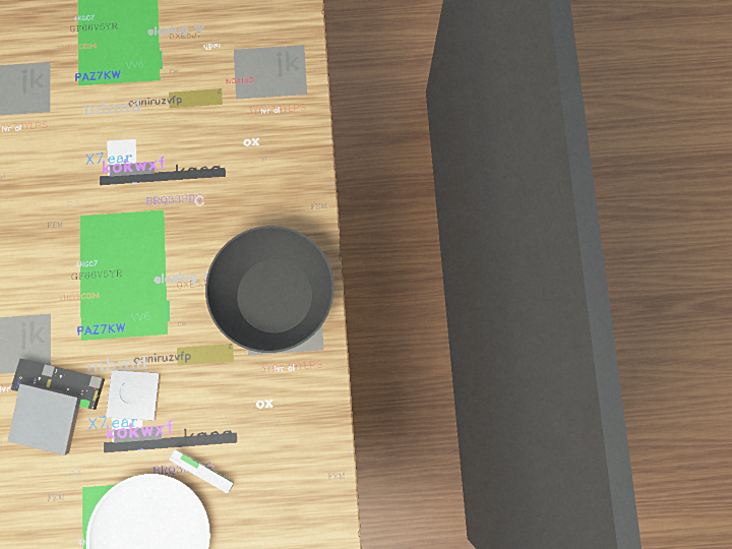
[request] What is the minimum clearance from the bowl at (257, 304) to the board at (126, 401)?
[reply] approximately 11.4 centimetres
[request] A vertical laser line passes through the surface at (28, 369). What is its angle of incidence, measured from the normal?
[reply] approximately 0°
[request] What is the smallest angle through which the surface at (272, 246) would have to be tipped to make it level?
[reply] approximately 58°
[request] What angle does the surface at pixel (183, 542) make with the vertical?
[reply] approximately 90°
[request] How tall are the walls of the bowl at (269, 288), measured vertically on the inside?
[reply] approximately 6.0 centimetres
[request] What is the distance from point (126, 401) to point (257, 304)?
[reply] approximately 21.8 centimetres
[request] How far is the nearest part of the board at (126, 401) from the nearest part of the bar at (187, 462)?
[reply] approximately 4.9 centimetres
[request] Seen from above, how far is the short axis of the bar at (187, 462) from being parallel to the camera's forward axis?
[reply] approximately 29°
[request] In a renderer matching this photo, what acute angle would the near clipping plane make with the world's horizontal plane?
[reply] approximately 10°
